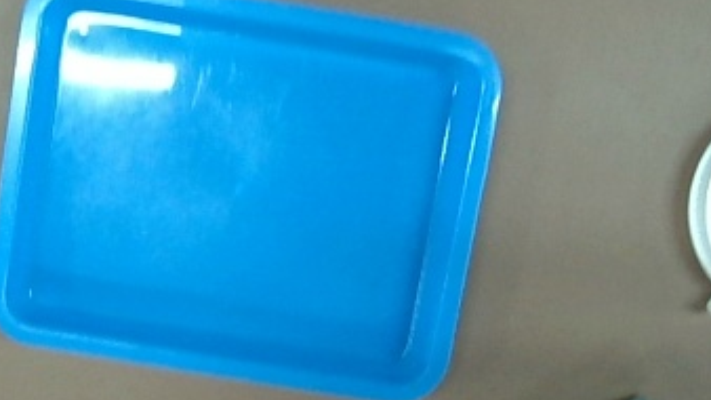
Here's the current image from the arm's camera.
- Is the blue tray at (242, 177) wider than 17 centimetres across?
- Yes.
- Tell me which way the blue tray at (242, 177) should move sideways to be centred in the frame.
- Right.
